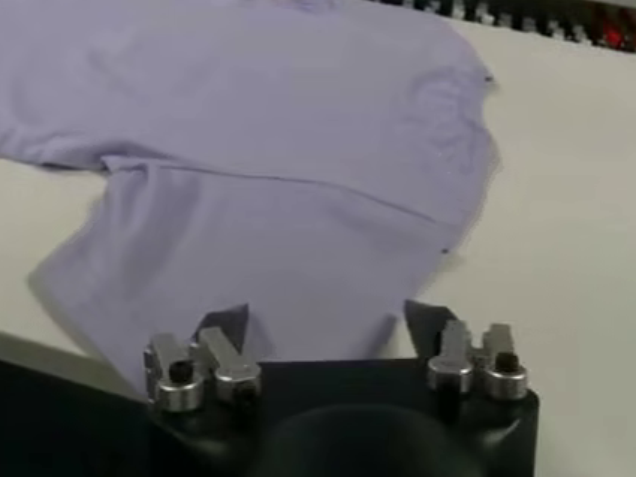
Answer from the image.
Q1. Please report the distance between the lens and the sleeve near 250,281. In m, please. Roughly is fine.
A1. 0.26 metres

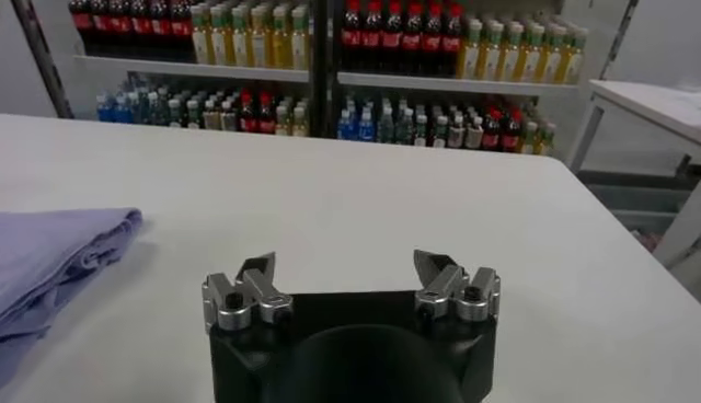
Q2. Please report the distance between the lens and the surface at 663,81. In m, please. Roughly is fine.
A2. 1.65 metres

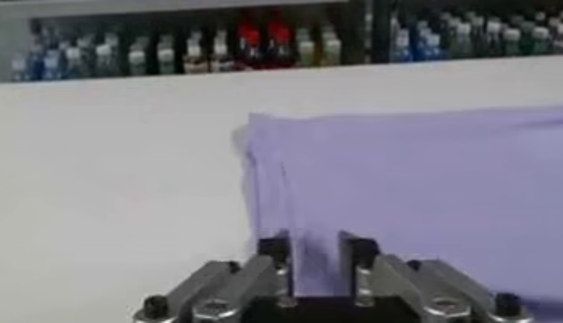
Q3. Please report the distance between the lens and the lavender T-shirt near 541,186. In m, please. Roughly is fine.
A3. 0.37 metres

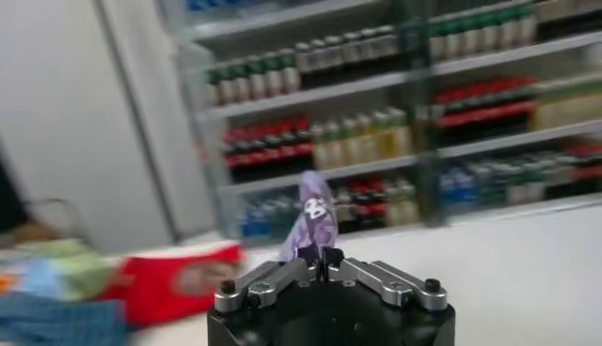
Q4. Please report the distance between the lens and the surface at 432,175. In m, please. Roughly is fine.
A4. 1.33 metres

